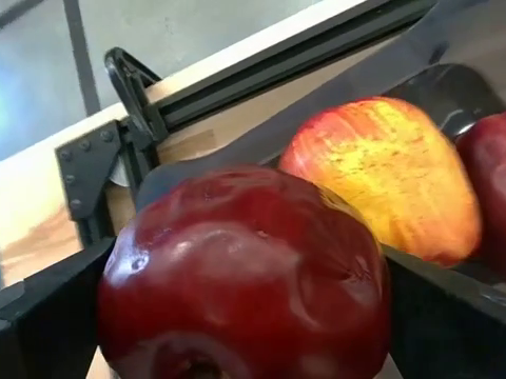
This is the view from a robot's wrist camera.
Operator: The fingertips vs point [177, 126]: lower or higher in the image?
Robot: lower
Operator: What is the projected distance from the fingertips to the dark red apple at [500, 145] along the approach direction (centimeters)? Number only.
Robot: 4.3
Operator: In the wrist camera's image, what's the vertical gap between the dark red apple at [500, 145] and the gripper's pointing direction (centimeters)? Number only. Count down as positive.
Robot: -2.6
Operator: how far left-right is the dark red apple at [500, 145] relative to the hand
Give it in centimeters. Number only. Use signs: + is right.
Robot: 11.2
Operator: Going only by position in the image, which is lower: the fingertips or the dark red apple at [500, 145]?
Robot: the fingertips
